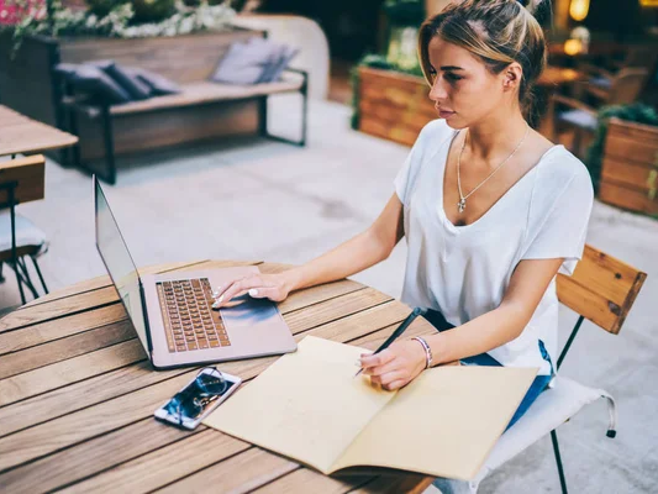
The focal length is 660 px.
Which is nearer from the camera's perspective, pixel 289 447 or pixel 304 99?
pixel 289 447

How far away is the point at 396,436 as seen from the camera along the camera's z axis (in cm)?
103

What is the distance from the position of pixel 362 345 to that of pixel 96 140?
4.34 m

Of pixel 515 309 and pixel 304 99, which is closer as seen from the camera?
pixel 515 309

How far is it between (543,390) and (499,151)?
0.60m

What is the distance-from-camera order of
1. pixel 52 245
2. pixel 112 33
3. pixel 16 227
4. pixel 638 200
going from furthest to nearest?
pixel 112 33, pixel 638 200, pixel 52 245, pixel 16 227

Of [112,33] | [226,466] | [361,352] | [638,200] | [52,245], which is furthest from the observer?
[112,33]

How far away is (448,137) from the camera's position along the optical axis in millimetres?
1714

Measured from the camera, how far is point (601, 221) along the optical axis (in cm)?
427

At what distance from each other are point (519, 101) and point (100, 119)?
383cm

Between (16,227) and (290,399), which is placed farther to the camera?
(16,227)

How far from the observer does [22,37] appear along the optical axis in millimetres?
4915

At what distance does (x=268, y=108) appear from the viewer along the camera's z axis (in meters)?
6.35

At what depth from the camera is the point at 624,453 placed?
7.18 ft

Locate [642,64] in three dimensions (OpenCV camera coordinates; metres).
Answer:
(3.29, -1.91, 6.91)

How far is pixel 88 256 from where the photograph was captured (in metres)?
3.50

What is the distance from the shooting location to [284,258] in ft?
11.6

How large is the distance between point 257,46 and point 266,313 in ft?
15.2

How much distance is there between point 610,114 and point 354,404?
13.2 ft

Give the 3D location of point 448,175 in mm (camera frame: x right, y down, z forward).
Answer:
(303, -180, 1671)

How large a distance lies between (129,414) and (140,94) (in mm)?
4045

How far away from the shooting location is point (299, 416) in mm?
1092

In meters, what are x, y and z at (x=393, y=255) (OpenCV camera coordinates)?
(0.36, 0.05, 3.72)
